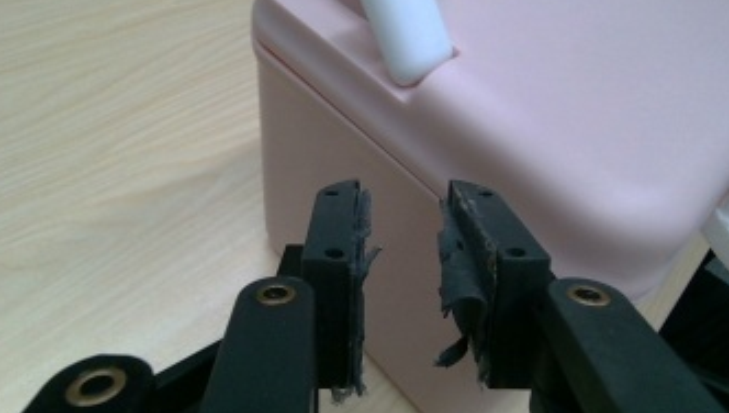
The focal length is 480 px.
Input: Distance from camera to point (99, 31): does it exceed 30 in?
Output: nope
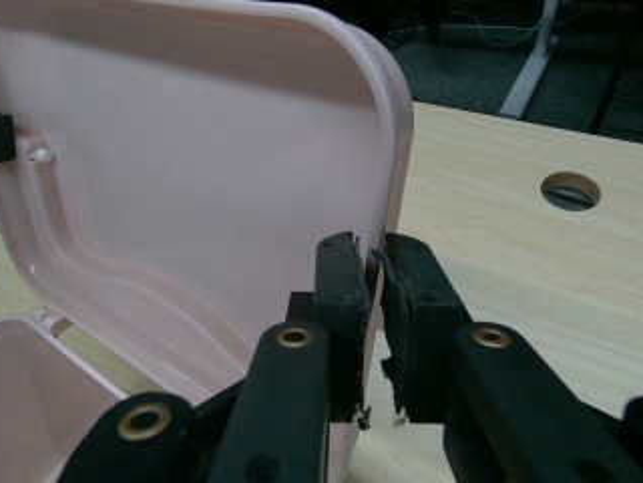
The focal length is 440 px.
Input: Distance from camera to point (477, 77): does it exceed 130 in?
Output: nope
